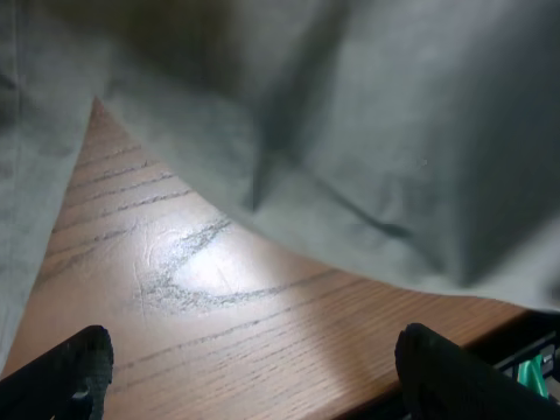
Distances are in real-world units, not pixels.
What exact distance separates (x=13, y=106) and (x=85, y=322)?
0.347ft

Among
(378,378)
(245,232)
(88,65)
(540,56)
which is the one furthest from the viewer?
(378,378)

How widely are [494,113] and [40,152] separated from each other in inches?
9.31

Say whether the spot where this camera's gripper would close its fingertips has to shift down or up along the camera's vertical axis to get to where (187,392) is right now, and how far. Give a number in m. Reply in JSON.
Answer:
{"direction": "down", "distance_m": 0.075}

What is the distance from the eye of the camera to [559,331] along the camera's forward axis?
1.013 feet

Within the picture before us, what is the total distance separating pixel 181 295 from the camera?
0.646 ft

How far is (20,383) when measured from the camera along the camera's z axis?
0.06 m

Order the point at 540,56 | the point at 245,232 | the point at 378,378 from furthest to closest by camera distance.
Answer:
the point at 378,378 > the point at 540,56 > the point at 245,232

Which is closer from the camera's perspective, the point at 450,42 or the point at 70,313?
the point at 70,313

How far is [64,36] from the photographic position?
5.44 inches

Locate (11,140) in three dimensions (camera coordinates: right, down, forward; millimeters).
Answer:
(-107, -28, 143)

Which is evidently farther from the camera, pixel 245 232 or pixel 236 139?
pixel 245 232

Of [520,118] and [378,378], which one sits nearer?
[520,118]

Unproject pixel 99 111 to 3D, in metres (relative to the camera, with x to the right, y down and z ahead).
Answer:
(-0.075, -0.041, 0.152)

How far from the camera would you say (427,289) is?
0.835 ft

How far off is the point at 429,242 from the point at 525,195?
70 mm

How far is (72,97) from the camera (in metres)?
0.15

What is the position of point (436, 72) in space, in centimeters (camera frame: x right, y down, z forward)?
(8.2, -7.2, 20.3)

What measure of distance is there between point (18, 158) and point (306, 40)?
0.13 meters

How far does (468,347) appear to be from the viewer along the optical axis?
0.31m

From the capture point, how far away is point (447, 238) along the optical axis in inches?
9.52

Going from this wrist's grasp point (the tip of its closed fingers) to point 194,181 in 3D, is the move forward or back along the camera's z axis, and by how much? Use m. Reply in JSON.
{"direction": "forward", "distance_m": 0.082}

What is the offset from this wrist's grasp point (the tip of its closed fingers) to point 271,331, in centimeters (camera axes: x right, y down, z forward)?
(0.1, 4.0, 13.3)

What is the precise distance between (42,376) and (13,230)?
119 millimetres

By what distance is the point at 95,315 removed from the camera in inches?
7.21

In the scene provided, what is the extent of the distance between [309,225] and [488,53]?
0.439ft

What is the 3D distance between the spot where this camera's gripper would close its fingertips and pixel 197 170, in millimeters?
101
